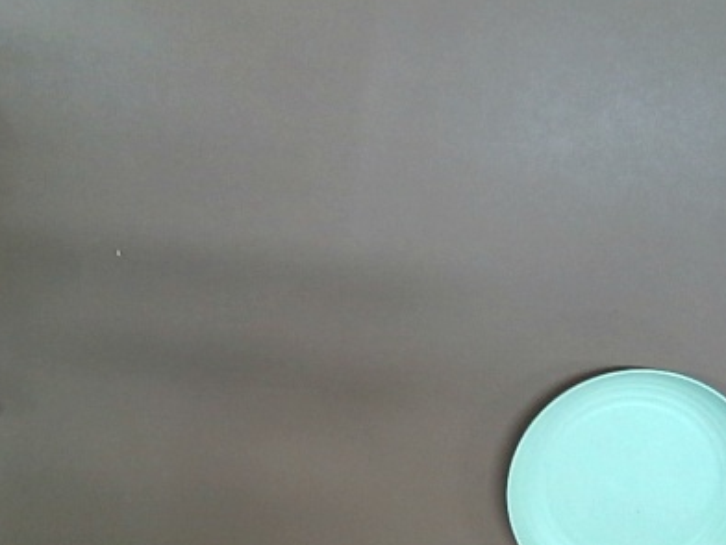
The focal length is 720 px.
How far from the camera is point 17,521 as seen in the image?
711 mm

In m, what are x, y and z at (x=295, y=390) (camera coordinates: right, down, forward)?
(-0.059, 0.106, 0.645)

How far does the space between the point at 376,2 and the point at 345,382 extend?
32.0cm

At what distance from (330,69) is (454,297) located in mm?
215

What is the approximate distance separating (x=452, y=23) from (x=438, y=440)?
0.352 metres

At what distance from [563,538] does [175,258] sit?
1.389ft

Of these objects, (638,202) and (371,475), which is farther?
(371,475)

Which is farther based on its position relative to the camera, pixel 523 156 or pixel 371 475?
pixel 371 475

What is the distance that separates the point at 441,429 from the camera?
0.626 meters

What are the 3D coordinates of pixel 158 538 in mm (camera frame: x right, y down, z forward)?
(-193, 253, 688)

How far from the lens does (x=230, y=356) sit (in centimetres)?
65.2

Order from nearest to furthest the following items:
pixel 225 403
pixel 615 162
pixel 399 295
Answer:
pixel 615 162, pixel 399 295, pixel 225 403

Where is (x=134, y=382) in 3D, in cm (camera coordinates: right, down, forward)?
(-20.7, 10.1, 67.1)

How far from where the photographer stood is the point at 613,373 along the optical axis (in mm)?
579

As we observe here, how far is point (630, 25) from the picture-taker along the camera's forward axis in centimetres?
55.7

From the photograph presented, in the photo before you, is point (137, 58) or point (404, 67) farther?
point (137, 58)

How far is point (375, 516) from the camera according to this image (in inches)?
25.51

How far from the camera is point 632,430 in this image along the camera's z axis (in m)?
0.591

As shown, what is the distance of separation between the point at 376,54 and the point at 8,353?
432 millimetres

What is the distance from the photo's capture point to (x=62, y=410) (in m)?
0.687

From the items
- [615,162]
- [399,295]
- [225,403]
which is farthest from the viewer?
[225,403]

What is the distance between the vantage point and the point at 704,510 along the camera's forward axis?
588 millimetres

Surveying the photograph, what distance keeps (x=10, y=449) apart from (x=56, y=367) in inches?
3.83
